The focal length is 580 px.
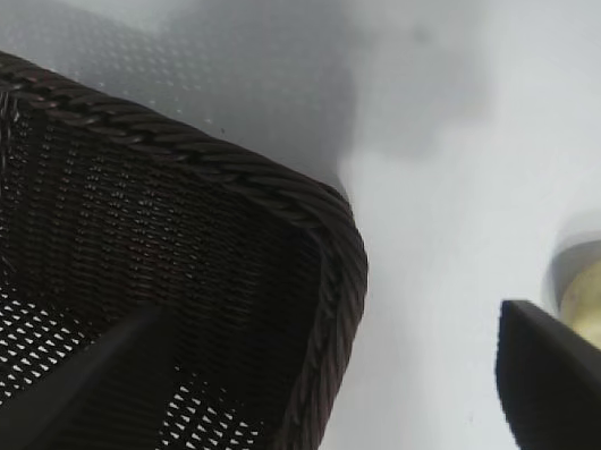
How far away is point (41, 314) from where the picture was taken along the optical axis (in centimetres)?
30.8

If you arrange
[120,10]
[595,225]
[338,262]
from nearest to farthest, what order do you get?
1. [338,262]
2. [595,225]
3. [120,10]

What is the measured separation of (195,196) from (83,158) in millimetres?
66

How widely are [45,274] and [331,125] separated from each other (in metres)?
0.17

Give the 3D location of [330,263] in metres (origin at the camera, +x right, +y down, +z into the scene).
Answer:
(0.009, 0.012, 0.178)

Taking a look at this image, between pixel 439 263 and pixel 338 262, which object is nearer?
pixel 338 262

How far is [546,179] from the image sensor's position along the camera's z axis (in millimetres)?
253

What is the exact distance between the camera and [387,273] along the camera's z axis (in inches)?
11.22

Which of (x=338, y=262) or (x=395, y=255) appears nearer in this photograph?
(x=338, y=262)

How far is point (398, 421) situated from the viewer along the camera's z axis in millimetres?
293

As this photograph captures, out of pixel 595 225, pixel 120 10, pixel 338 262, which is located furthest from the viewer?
pixel 120 10

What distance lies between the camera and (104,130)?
7.84 inches

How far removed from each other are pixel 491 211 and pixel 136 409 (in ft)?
0.66

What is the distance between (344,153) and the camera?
0.28 meters

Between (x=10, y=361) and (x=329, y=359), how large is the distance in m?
0.18

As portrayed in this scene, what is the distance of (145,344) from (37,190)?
0.785 feet

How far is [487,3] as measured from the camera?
25.2 centimetres

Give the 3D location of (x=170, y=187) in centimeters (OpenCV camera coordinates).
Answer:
(-6.5, -1.9, 29.2)

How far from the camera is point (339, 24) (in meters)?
0.28

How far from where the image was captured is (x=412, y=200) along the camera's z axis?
0.28m

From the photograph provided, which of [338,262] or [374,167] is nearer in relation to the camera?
[338,262]

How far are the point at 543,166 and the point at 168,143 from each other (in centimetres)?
16.3

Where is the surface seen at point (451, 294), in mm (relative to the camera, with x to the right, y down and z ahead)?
(72, 33, 275)
